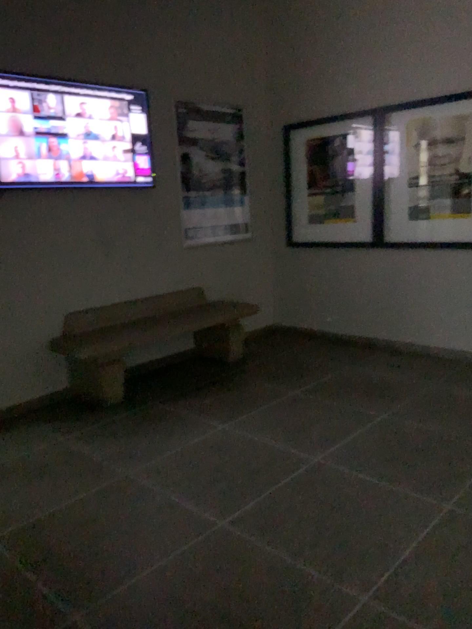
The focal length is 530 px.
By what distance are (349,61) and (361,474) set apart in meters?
3.40

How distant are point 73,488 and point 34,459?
453 mm

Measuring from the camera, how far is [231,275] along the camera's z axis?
498cm

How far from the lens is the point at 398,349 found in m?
4.50

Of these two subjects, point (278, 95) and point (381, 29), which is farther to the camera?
point (278, 95)

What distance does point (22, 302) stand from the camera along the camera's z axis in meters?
3.55

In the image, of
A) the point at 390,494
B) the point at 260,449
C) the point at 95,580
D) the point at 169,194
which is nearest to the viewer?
the point at 95,580

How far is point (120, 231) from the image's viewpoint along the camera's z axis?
4.10m

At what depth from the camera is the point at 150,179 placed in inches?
166

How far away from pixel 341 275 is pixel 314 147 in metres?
1.18

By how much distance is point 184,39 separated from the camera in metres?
4.35

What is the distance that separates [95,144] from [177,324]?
1.43 meters

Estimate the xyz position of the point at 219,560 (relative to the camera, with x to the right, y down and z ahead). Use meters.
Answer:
(-0.06, 0.95, 1.99)

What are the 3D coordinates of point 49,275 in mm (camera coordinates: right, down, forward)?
(-1296, -226, 3686)

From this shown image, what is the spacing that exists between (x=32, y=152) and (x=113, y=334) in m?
1.32

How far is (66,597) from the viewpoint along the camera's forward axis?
1.84 meters

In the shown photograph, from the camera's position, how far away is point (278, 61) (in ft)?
15.6

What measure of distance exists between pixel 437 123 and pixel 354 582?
11.0ft

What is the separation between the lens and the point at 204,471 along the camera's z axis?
265 cm

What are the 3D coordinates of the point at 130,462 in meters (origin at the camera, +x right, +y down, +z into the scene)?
(-0.55, 0.82, 2.80)

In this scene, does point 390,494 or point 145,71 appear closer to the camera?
point 390,494

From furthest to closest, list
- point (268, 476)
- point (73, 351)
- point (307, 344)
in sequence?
point (307, 344) > point (73, 351) > point (268, 476)

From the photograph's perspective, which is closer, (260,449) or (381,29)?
(260,449)
